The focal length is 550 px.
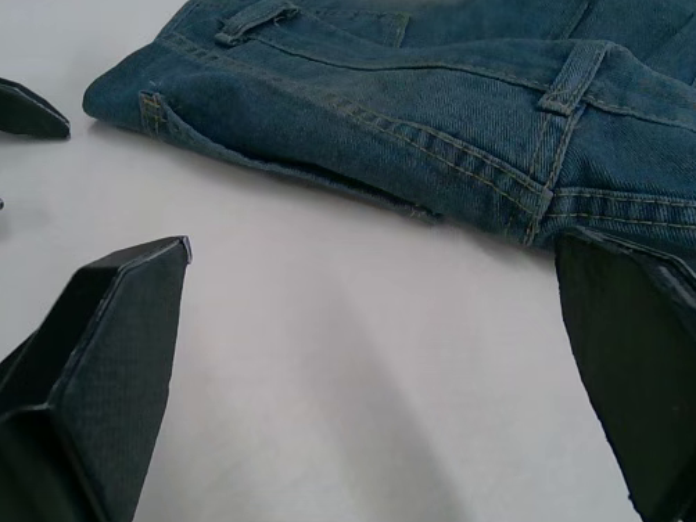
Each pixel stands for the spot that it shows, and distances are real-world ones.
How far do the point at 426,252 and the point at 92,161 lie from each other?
17.2 centimetres

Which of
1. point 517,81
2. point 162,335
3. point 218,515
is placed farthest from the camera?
point 517,81

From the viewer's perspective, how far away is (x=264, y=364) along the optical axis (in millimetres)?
190

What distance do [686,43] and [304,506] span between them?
0.827 ft

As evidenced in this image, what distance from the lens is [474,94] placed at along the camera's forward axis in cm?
21.7

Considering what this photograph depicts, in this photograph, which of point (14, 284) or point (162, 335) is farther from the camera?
point (14, 284)

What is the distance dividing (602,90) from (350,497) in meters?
0.173

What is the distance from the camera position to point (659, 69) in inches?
9.49

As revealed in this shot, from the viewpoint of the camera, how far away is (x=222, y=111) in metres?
0.239

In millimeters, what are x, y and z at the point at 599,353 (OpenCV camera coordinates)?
(39, 14, 84)

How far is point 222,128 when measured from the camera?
0.241 meters

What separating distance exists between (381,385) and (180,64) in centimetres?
18.5

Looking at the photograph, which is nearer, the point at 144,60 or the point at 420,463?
the point at 420,463

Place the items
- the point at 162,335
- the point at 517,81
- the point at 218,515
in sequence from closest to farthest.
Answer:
1. the point at 162,335
2. the point at 218,515
3. the point at 517,81

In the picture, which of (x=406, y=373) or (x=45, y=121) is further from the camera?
(x=45, y=121)

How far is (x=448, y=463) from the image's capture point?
0.536 ft

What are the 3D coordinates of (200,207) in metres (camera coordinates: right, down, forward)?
(-0.066, -0.024, 0.243)

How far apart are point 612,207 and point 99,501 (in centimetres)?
18.0

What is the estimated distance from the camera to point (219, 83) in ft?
0.787

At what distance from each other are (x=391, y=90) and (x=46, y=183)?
0.171m

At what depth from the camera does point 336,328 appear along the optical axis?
19.8cm

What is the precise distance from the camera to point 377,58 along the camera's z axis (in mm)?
260

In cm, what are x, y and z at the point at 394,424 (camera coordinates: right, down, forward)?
(1.5, 5.2, 17.3)
